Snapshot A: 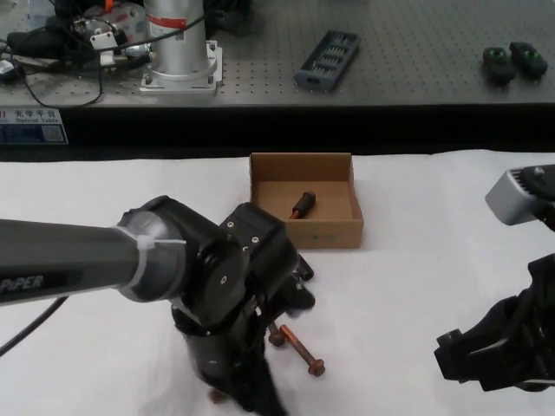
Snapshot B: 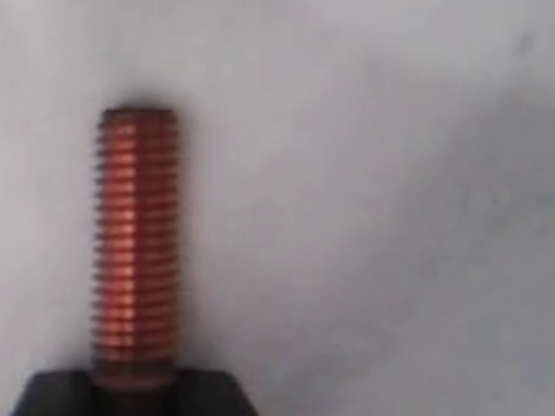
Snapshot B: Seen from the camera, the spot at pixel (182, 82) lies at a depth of 11.5 cm.
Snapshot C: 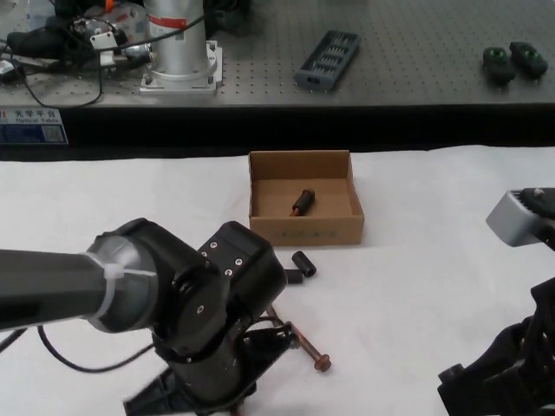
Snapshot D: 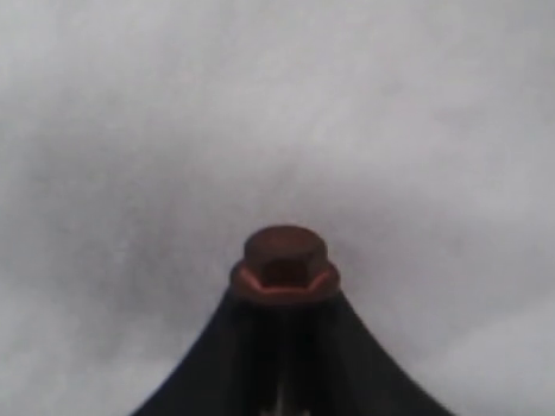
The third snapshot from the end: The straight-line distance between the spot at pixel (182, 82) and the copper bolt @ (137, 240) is 1.8 cm.
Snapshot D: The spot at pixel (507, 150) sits 13.4 cm from the camera.
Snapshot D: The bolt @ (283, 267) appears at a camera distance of 9.9 cm.
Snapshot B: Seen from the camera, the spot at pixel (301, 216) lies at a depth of 11.9 cm.
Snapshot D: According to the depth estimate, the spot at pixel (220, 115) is 12.0 cm from the camera.
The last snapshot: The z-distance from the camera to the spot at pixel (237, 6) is 11.4 cm.
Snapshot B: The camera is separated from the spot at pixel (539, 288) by 12.1 cm.
